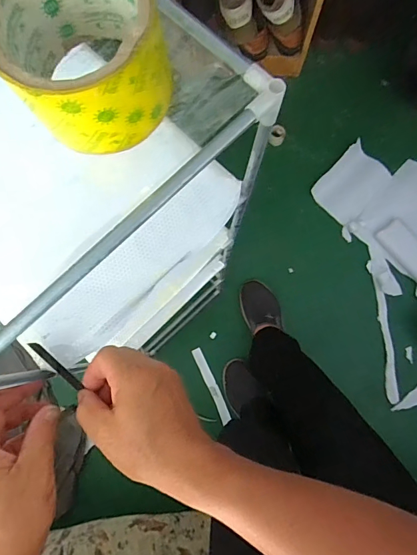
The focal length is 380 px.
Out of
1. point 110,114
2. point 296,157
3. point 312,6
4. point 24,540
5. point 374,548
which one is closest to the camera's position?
point 110,114

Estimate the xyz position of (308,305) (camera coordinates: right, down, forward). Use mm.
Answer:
(308, 88, 1187)

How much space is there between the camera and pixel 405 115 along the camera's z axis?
1359 mm

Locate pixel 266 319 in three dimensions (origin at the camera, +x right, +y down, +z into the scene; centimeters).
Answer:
(16.2, 11.6, 106.9)

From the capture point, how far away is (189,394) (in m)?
1.087

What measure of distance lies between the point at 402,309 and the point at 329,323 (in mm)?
207

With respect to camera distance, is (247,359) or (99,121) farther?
(247,359)

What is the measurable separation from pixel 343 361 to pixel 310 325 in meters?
0.140

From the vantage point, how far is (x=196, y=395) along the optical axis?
108.1 cm

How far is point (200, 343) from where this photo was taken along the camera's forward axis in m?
1.113

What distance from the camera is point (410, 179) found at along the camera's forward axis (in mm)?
1192

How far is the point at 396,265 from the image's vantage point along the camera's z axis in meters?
1.175

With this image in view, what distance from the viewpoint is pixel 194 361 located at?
110.0 cm

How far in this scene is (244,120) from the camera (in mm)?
242

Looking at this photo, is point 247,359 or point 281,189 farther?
point 281,189

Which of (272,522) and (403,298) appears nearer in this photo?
(272,522)

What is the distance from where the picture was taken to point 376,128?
1439 millimetres

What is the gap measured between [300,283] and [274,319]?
7.78 inches

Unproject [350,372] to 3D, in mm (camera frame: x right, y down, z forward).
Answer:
(421, 281, 1136)

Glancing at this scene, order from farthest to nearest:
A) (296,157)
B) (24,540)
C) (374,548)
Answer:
(296,157) → (24,540) → (374,548)

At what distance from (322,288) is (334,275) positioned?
51 mm

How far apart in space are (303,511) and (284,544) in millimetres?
26

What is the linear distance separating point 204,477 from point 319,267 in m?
0.991
